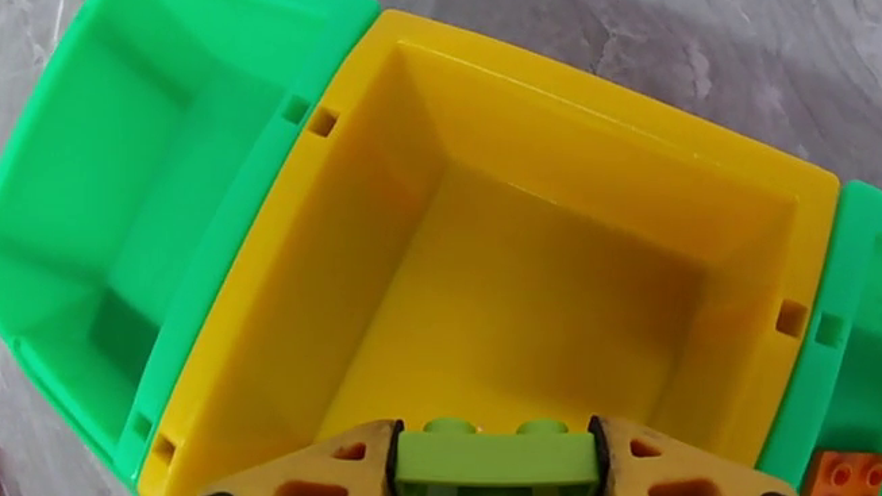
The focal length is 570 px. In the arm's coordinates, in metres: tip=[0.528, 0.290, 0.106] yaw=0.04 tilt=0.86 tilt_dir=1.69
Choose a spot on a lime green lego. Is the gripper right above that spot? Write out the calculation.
Lime green lego: at (497, 460)
Spot straight below the gripper: (501, 446)
Error right in the picture ≈ 0.000 m
Error up in the picture ≈ -0.002 m
Picture right, in the arm's axes = (cos(yaw), sin(yaw)) = (cos(0.04), sin(0.04)) = (0.999, 0.040)
Picture up, in the arm's axes = (-sin(yaw), cos(yaw)) = (-0.040, 0.999)
Move = error right × picture right + error up × picture up = 0.000 × (0.999, 0.040) + (-0.002) × (-0.040, 0.999) = (0.000, -0.002) m
New position = tip + move = (0.528, 0.290) + (0.000, -0.002) = (0.528, 0.288) m
Length of the move = √(0.000² + (-0.002)²) = 0.002 m
Lined up (within 0.02 m)? 0.002 < 0.02, so yes
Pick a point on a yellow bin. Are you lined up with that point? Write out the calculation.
Yellow bin: at (341, 292)
Spot straight below the gripper: (501, 446)
Error right in the picture ≈ -0.049 m
Error up in the picture ≈ 0.036 m
Picture right, in the arm's axes = (cos(yaw), sin(yaw)) = (cos(0.04), sin(0.04)) = (0.999, 0.040)
Picture up, in the arm's axes = (-sin(yaw), cos(yaw)) = (-0.040, 0.999)
Move = error right × picture right + error up × picture up = -0.049 × (0.999, 0.040) + 0.036 × (-0.040, 0.999) = (-0.050, 0.034) m
New position = tip + move = (0.528, 0.290) + (-0.050, 0.034) = (0.478, 0.324) m
Length of the move = √((-0.050)² + 0.034²) = 0.060 m
Lined up (within 0.02 m)? 0.060 ≥ 0.02, so no
